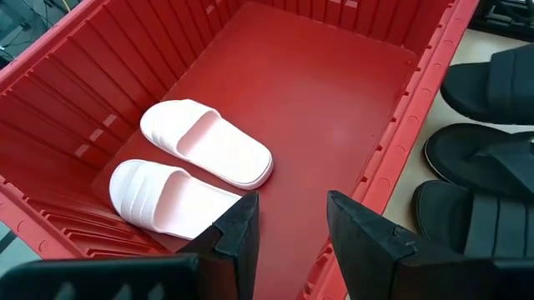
Prompt: what's the forward distance to the black wide-strap slide at pixel (x=477, y=223) from the fingertips along the gripper's axis
Response: roughly 0.168 metres

Prompt: what's the forward distance to the thong-style black slide at pixel (x=479, y=157) from the fingertips along the gripper's axis
Response: roughly 0.246 metres

Prompt: With depth held fixed, what translation aligns the gripper with the black wide-strap slide at pixel (x=477, y=223)?
Response: right by 0.232 metres / down by 0.128 metres

Prompt: Where's the thong-style black slide at pixel (x=479, y=157) relative to the claw, left or right?
Response: right

